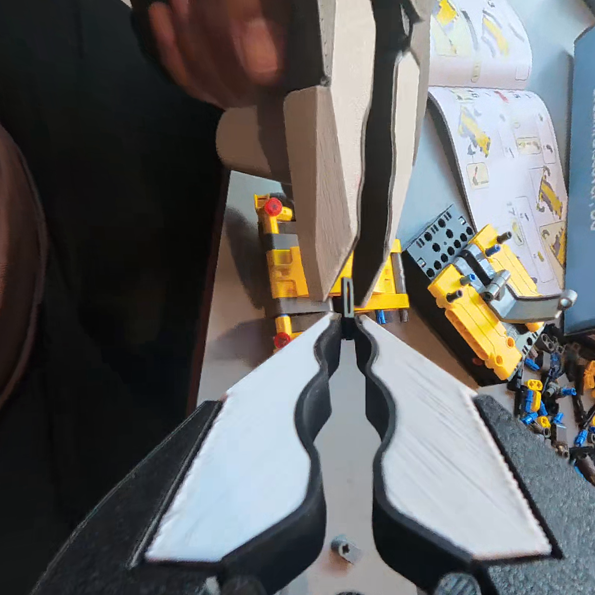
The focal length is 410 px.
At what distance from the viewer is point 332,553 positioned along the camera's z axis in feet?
0.621

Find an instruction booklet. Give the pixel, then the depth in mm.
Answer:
(499, 147), 321 mm

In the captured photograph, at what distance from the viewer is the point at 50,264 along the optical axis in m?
0.293

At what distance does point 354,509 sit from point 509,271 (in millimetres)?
167

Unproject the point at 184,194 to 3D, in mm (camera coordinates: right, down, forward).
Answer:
(-80, -73, 341)

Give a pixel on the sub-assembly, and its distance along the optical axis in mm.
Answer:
[283,264], 208 mm

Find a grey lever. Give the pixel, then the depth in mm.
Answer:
(522, 306), 234 mm

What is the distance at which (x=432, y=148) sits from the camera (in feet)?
1.004

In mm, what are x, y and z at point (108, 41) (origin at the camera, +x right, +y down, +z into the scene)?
(-129, -177, 351)

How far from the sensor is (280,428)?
0.281 ft

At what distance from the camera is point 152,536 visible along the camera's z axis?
0.064 m

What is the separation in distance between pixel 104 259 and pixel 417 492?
0.289 meters

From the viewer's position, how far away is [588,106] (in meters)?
0.369

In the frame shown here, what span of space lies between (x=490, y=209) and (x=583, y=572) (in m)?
0.294

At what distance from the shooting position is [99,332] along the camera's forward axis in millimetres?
290

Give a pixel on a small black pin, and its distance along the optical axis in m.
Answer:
(347, 296), 0.159 m

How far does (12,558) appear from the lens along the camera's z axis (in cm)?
21.8
